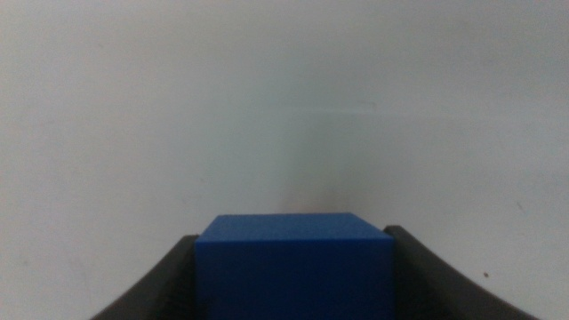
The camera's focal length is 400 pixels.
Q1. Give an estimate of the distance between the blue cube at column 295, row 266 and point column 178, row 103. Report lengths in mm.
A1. 234 mm.

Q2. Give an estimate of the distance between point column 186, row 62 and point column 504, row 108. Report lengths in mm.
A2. 256 mm.

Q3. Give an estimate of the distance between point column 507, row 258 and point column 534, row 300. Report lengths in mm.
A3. 36 mm.

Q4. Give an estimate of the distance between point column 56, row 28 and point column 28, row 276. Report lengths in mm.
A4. 190 mm.

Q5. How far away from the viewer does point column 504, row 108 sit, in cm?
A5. 32.4 cm.

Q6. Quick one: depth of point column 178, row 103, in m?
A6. 0.312 m.

